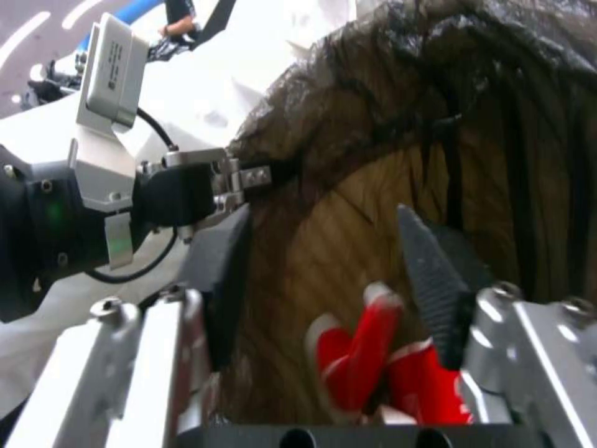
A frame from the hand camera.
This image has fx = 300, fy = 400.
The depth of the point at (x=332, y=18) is 424 mm.
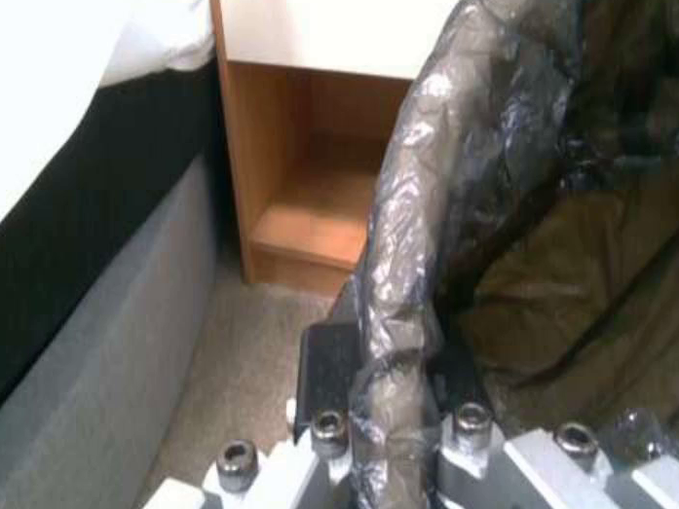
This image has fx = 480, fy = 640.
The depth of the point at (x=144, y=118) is 483 mm.
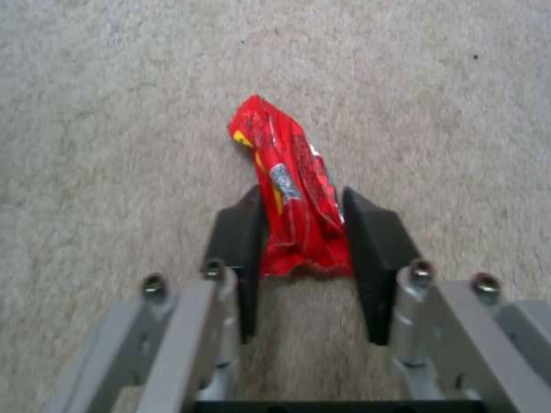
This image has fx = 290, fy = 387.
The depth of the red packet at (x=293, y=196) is 120 mm.
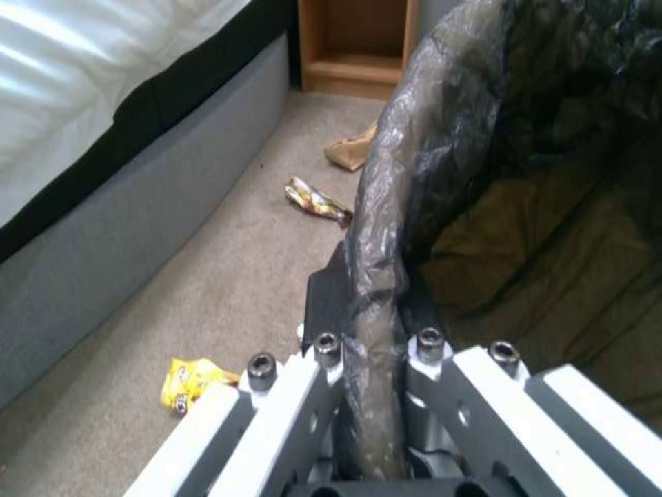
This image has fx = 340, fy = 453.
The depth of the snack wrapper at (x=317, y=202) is 798 mm.
